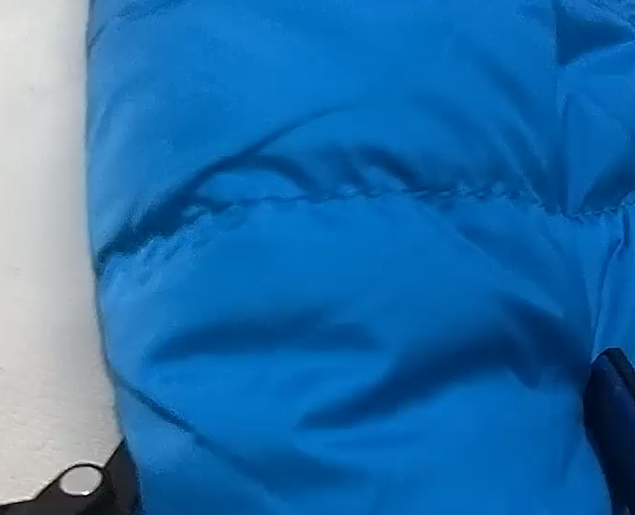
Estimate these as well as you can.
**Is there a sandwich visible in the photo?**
No, there is no sandwich visible in the photo.

**Tell me the distance from the camera to the spot at (274, 264). [millimeters] Reply in plain English.**
It's 75 millimeters away.

**Of the two, the bright blue puffy jacket at (366, 171) and the spot at (72, 167), which is closest to the camera? Reply in plain English.**
The bright blue puffy jacket at (366, 171) is in front.

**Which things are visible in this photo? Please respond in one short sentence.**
A blue quilted puffy garment, a pale surface, a black part with a round light spot at the lower left, and a dark part at the right edge are visible.

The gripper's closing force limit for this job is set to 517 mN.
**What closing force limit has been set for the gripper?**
The closing force limit is set to 517 mN.

**I'd like the distance from the camera to the spot at (202, 109). [millimeters] Reply in plain English.**
Somewhere near 82 millimeters.

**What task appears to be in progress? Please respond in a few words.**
Handling a puffy garment.

